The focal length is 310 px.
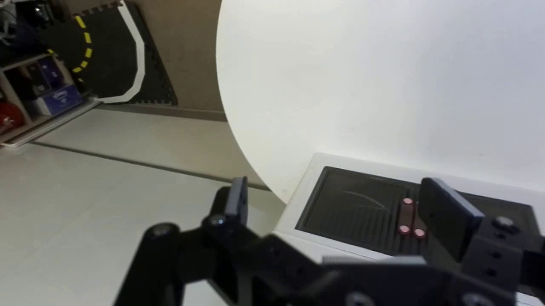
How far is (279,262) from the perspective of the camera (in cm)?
8.7

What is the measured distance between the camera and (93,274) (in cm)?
104.9

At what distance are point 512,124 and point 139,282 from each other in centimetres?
68.2

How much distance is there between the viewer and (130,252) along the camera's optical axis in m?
1.102

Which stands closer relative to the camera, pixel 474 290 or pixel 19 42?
pixel 474 290

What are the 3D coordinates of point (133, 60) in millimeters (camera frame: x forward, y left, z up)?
(1907, 848, 569)

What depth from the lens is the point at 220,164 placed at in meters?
1.451

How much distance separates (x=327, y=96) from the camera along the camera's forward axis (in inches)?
27.26

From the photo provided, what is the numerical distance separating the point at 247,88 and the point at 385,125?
334 mm

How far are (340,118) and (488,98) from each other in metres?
0.277

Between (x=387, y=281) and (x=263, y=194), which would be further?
(x=263, y=194)

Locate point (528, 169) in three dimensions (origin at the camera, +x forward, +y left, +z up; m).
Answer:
(0.601, -0.491, -0.030)

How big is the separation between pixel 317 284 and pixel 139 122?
6.865 feet

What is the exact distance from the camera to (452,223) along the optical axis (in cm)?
13.3

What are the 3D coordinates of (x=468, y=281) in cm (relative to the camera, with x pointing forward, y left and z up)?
(8.0, -5.0, -3.3)

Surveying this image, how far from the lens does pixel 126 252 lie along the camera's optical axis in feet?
3.623

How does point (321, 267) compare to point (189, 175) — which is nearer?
point (321, 267)

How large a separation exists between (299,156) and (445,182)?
1.121 ft

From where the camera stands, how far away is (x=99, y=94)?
223.7 cm

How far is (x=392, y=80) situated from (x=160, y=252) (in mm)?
610

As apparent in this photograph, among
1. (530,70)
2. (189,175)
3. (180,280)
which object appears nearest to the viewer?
(180,280)

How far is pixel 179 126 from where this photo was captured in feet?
6.040

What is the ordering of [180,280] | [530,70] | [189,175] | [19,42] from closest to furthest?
[180,280], [530,70], [189,175], [19,42]
